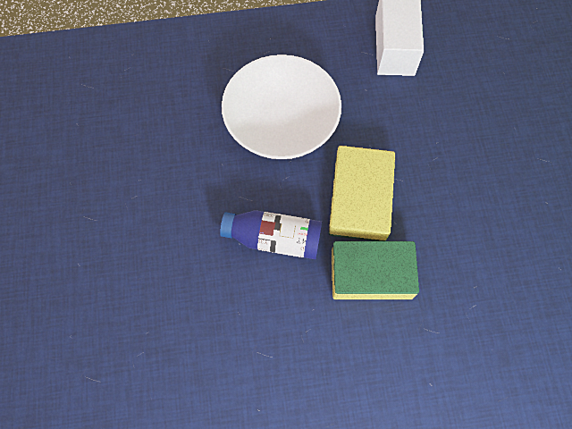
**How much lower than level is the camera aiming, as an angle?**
69°

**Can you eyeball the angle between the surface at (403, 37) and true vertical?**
90°

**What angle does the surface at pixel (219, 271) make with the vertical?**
90°

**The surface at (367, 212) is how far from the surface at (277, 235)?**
115 mm

